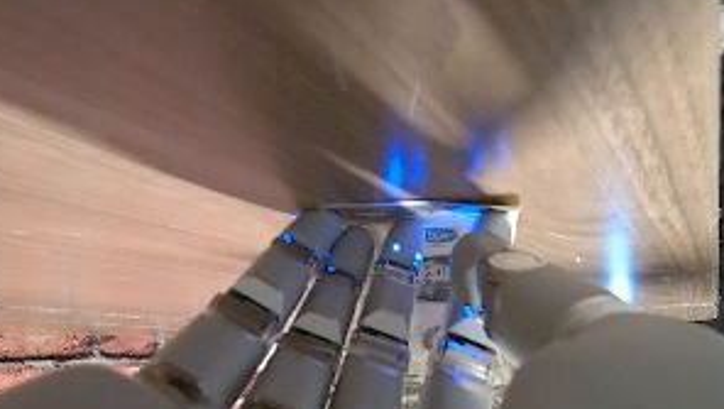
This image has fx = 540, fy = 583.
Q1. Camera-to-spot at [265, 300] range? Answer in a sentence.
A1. The spot at [265, 300] appears at a camera distance of 0.11 meters.

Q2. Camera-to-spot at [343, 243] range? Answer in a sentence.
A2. The spot at [343, 243] appears at a camera distance of 0.14 meters.

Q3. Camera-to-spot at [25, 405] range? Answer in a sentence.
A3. The spot at [25, 405] appears at a camera distance of 0.07 meters.

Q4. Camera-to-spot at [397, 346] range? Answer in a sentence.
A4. The spot at [397, 346] appears at a camera distance of 0.11 meters.

